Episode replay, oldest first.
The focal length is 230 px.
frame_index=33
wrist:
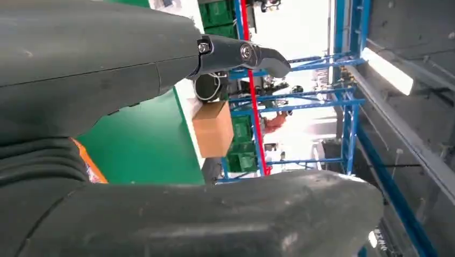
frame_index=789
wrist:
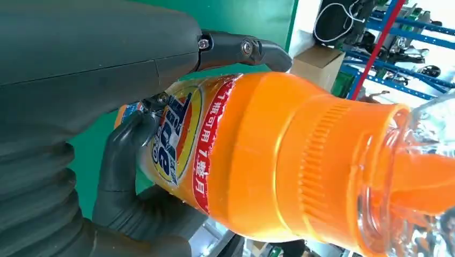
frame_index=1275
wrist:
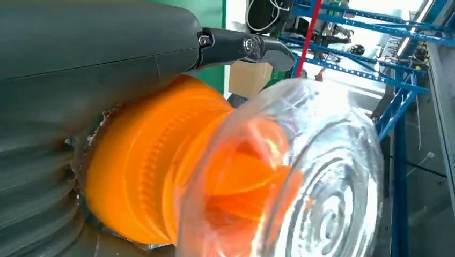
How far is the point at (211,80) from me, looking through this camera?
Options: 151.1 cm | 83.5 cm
83.5 cm
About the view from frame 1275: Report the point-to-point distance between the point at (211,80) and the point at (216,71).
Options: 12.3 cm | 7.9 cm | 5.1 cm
5.1 cm
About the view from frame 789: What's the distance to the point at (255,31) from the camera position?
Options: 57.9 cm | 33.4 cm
57.9 cm
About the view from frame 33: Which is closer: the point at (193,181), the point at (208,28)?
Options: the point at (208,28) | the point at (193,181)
the point at (193,181)
